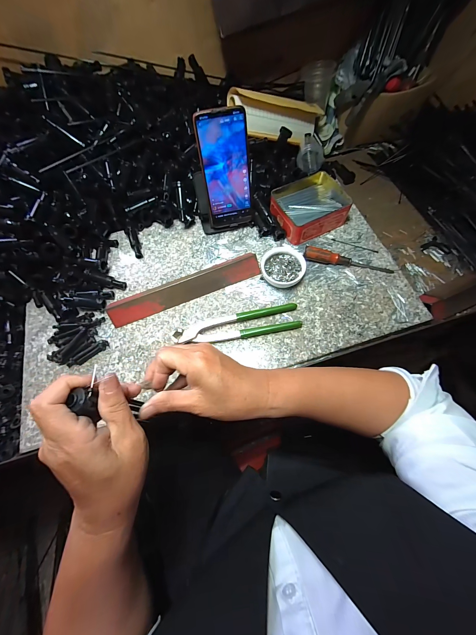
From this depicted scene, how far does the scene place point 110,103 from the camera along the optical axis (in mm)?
439

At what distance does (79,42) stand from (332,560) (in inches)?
30.61

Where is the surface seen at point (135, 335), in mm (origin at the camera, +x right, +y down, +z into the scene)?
(-168, 29, 402)

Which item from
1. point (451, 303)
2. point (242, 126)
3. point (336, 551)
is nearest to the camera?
point (336, 551)

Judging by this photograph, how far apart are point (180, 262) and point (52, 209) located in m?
0.225

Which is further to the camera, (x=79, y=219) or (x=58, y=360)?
(x=79, y=219)

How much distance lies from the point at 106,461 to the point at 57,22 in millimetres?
652

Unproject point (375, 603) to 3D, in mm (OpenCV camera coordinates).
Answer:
(89, 184, 159)

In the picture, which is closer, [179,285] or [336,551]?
[336,551]

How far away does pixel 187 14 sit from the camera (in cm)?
43.8

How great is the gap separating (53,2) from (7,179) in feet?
0.915

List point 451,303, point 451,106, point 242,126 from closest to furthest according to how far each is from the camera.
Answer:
point 242,126 → point 451,303 → point 451,106

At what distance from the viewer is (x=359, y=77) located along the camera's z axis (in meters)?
0.499

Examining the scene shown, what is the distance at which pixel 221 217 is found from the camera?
1.492 feet

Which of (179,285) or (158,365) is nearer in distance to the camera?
(158,365)

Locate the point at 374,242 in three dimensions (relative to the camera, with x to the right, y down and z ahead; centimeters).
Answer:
(25.3, -13.8, 45.7)

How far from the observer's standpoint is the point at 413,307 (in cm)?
40.1

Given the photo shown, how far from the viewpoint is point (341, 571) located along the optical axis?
18.2 centimetres

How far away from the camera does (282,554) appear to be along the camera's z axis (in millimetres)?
227

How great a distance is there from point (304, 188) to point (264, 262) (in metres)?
0.203

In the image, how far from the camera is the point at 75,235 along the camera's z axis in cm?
44.1

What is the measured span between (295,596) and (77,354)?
388 millimetres

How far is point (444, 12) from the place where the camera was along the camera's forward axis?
0.485 meters
